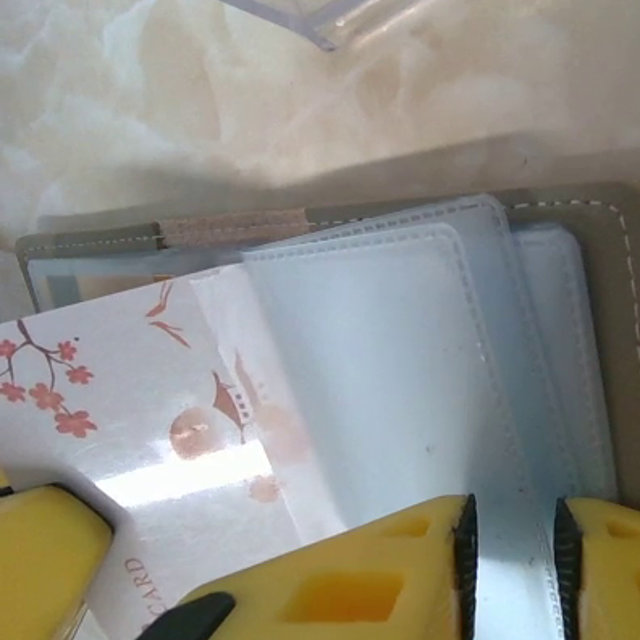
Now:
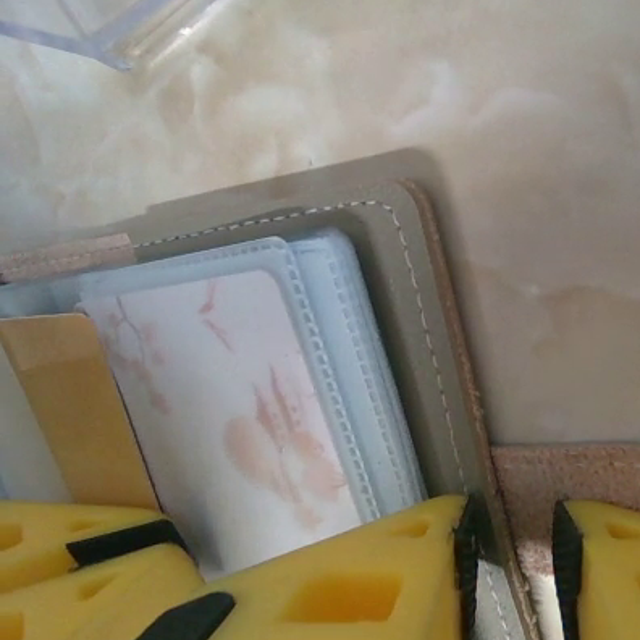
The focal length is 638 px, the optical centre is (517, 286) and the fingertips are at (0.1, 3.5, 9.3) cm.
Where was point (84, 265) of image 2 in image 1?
[249, 237]
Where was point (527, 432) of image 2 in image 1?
out of view
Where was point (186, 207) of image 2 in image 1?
[371, 195]
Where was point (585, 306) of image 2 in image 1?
out of view
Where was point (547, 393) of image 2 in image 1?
out of view
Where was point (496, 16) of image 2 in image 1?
out of view
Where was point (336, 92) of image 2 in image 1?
[568, 88]
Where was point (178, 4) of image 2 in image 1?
out of view
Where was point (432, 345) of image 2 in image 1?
out of view
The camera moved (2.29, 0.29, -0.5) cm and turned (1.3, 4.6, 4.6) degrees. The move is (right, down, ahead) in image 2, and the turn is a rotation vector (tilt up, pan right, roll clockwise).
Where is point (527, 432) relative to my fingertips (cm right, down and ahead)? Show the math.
Match in image 1: out of view, so can't triangulate
Estimated depth ≈ 9.1 cm
Right of the camera = (x − centre x) × depth / focal length = (527 − 517) × 9.1 / 638 = 0.1 cm
Down from the camera = (y − centre y) × depth / focal length = (432 − 286) × 9.1 / 638 = 2.1 cm
From the fingertips = (right, down, depth) − fingertips = (0.1, 2.1, 9.1) − (0.1, 3.5, 9.3) = (0.0, -1.4, -0.2) cm
Is that point where the fingertips would close? maybe
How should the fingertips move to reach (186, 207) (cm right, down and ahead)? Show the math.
Match in image 1: (371, 195)
Lens distortion: small
Without the rotation = (371, 195) rotated by (-1.3, -4.6, -4.6) degrees = (310, 222)
Shift in x = 310 − 186 = 124 px
Pixels from centre = 310 − 517 = -207 px
Depth = (focal length × move right − pixels from centre × move ahead) / shift = (638 × 2.29 − (-207) × (-0.5)) / 124 = (1461.02 − 103.5) / 124 = 1357.52 / 124 = 10.9 cm
Right of the camera = (x − centre x) × depth / focal length = (186 − 517) × 10.9 / 638 = -5.7 cm
Down from the camera = (y − centre y) × depth / focal length = (207 − 286) × 10.9 / 638 = -1.3 cm
From the fingertips = (right, down, depth) − fingertips = (-5.7, -1.3, 10.9) − (0.1, 3.5, 9.3) = (-5.8, -4.8, 1.6) cm
Is that point where the fingertips would close? no
